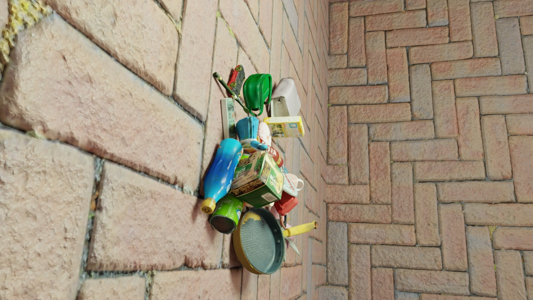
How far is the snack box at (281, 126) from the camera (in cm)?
141.8
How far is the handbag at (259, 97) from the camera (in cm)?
125.2
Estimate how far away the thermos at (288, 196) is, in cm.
139.5
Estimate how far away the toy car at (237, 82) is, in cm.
109.5
